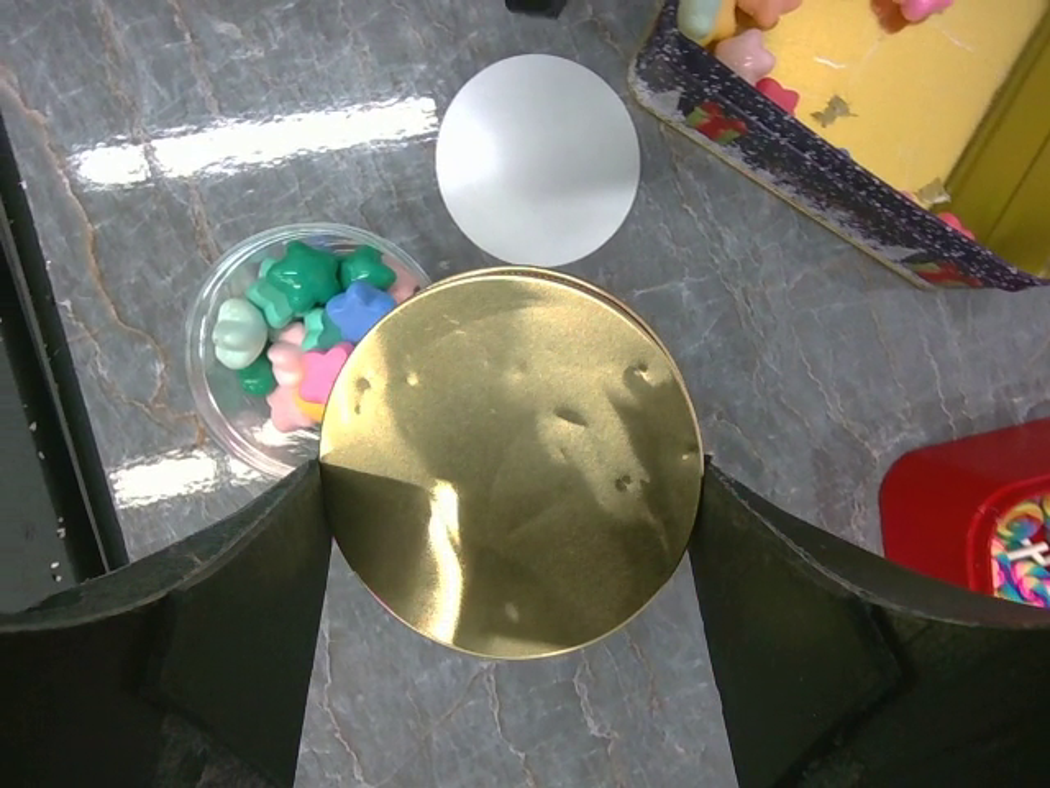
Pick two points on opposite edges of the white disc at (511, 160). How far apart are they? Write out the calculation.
Physical span ≈ 8.0 cm
Edge pixels: (437, 160), (639, 160)
Apparent span = 639 − 437 = 202 px
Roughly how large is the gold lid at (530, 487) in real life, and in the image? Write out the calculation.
Physical span ≈ 8.0 cm
Edge pixels: (395, 312), (631, 617)
Apparent span = √((631 − 395)² + (617 − 312)²) = 386 px
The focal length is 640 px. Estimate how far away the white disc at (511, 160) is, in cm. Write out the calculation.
Distance = focal length × physical span / apparent span = 640 × 8.0 / 202 = 25.3 cm
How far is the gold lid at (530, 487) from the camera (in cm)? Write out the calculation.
Distance = focal length × physical span / apparent span = 640 × 8.0 / 386 = 13.3 cm
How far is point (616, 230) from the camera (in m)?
0.261
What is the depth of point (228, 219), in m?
0.245
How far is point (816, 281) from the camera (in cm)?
27.3
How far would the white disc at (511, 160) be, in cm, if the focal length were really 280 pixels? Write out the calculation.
Distance = focal length × physical span / apparent span = 280 × 8.0 / 202 = 11.1 cm
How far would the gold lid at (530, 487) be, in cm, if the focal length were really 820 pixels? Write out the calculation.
Distance = focal length × physical span / apparent span = 820 × 8.0 / 386 = 17.0 cm
